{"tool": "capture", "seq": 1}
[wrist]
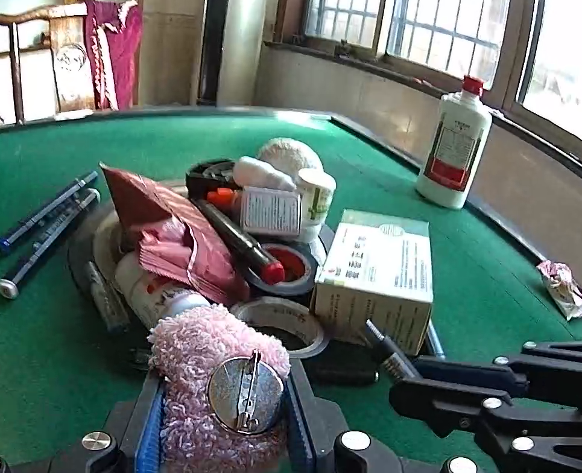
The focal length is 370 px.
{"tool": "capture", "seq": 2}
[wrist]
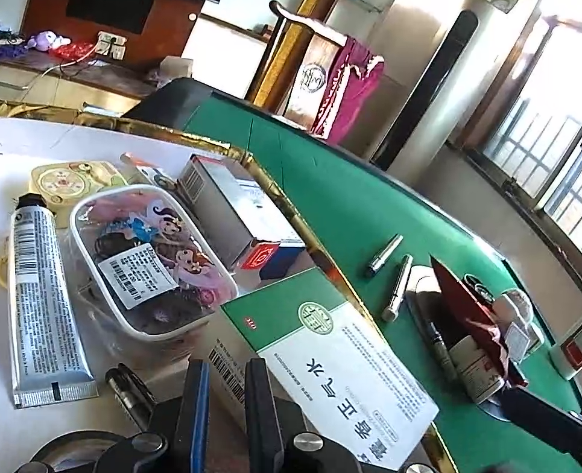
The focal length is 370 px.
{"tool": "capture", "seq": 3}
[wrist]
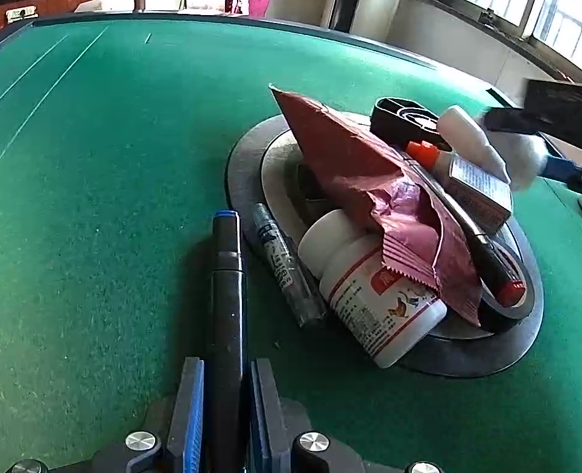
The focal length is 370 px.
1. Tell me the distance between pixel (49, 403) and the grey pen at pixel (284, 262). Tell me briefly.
About 109 mm, straight-line.
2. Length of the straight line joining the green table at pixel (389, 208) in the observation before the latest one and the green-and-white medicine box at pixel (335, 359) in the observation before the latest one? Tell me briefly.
Roughly 464 mm.
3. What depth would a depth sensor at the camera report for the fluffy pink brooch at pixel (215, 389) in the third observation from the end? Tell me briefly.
I'd say 87 mm.
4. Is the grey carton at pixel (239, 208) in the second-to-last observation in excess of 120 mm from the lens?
yep
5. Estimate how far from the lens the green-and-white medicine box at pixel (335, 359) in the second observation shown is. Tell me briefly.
141 mm.
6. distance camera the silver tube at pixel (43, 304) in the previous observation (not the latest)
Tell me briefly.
Close to 121 mm.
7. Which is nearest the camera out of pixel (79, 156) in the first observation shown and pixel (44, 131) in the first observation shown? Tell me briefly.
Looks like pixel (79, 156) in the first observation shown.
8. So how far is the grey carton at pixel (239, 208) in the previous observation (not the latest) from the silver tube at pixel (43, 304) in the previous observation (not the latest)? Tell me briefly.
Just about 132 mm.
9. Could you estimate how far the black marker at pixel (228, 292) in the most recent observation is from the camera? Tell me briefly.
About 135 mm from the camera.
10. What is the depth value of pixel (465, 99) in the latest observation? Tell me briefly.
486 mm from the camera.
